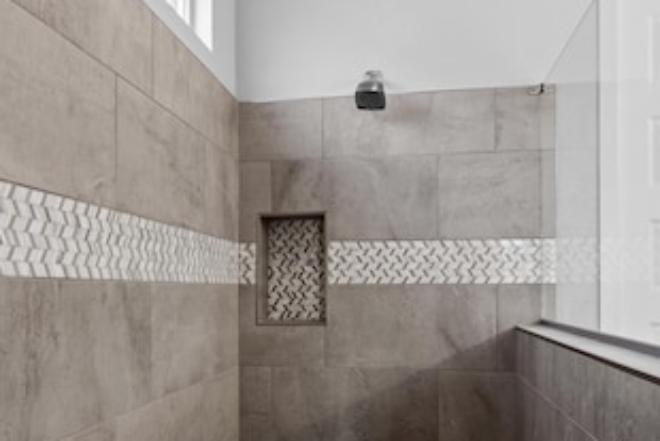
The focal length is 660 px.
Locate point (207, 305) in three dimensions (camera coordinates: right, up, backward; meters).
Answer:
(-0.41, -0.29, -2.17)

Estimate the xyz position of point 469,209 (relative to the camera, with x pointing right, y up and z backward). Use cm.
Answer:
(51, 3, -247)

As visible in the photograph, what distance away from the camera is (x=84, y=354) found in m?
1.31

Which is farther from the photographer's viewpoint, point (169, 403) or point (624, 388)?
point (169, 403)

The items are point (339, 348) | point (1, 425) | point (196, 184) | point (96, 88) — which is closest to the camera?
point (1, 425)

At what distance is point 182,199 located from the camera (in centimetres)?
196

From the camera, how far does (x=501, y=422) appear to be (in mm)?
2358

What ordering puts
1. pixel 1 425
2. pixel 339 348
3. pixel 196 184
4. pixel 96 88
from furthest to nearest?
pixel 339 348, pixel 196 184, pixel 96 88, pixel 1 425

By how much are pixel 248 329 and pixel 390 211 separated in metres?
0.70

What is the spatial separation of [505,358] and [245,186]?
1169 millimetres

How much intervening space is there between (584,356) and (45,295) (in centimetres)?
105

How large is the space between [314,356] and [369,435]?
1.19ft

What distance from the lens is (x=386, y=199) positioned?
99.2 inches

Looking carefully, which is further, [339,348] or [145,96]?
[339,348]

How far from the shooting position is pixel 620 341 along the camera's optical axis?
4.59 feet

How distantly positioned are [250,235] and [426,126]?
0.77 meters

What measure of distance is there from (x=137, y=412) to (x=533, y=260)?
1.52 meters

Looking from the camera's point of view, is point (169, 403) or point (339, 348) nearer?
point (169, 403)

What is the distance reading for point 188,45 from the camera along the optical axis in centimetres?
209

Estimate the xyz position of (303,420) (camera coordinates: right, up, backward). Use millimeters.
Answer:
(-103, -768, -2449)

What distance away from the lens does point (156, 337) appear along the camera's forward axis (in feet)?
5.61

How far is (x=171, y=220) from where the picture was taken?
187cm

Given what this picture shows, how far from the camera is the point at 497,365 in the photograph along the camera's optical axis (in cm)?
238
